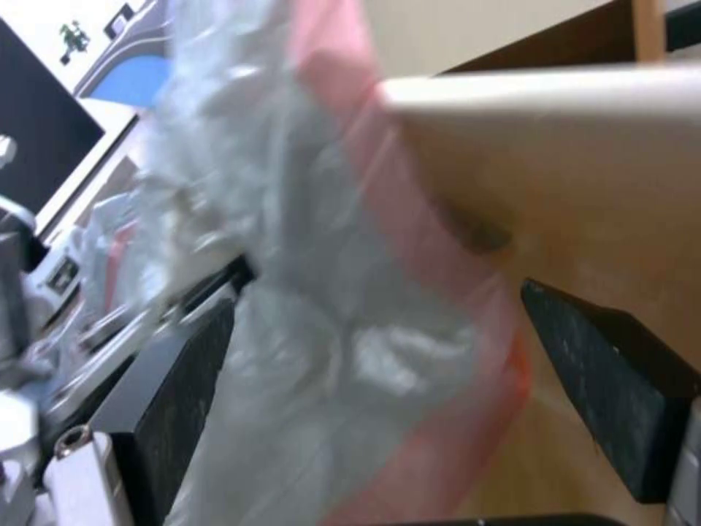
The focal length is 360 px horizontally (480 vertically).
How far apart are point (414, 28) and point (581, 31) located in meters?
0.164

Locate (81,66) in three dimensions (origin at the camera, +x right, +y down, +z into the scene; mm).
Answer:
(-2966, -1649, 3863)

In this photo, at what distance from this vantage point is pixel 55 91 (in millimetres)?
3829

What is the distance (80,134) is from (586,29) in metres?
5.040

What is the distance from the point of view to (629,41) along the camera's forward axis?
12.98 inches

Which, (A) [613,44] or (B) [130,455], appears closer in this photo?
(B) [130,455]

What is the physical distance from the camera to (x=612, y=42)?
0.336 m

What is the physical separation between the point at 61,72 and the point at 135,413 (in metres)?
5.092

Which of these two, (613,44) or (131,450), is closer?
(131,450)

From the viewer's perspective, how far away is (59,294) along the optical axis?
1733 mm

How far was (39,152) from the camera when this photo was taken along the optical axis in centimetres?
378.2

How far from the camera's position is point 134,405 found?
7.7 centimetres

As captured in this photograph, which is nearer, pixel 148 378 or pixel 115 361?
pixel 148 378

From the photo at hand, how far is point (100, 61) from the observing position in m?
3.810

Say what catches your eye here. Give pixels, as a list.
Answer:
- bag [315,350]

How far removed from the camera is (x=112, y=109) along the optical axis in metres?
4.107

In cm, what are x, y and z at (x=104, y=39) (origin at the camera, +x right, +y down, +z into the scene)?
(-274.1, -189.1, 389.9)

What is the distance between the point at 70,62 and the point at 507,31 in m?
4.950
